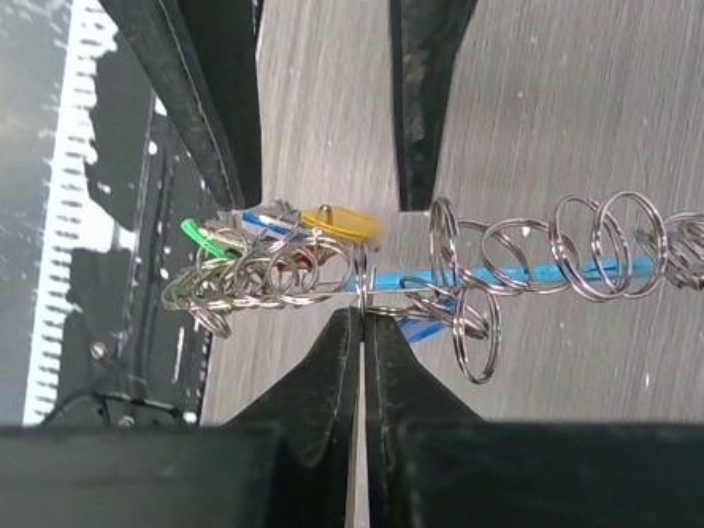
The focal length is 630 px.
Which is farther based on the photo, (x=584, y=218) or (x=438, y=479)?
(x=584, y=218)

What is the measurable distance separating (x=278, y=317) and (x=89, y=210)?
15.1 centimetres

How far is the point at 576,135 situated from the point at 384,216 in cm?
13.1

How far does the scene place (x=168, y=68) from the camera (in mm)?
95

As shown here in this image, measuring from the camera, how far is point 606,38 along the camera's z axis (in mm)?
375

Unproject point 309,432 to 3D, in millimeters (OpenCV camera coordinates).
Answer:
(-5, 21, 78)

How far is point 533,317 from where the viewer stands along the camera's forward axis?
1.309 ft

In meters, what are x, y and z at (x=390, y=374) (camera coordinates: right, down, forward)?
(0.006, 0.018, 0.100)

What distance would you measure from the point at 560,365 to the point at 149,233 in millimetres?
288

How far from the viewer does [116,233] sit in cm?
43.3

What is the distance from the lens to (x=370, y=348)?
0.118m

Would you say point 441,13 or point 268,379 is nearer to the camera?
point 441,13

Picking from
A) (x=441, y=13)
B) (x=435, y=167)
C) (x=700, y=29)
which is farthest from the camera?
(x=700, y=29)

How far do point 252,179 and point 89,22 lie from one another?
14.44 inches

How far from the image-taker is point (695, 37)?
36.7 centimetres

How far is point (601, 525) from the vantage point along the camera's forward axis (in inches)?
1.22

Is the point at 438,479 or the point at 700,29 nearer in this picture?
the point at 438,479

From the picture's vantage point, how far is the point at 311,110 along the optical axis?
405 mm

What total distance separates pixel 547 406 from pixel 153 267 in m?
0.281

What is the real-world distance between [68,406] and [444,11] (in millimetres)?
445

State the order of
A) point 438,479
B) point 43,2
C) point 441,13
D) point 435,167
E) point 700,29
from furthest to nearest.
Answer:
point 43,2
point 700,29
point 435,167
point 441,13
point 438,479

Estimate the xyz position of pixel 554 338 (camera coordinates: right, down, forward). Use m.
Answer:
(0.130, 0.048, 0.399)

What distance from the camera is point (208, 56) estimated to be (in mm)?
98
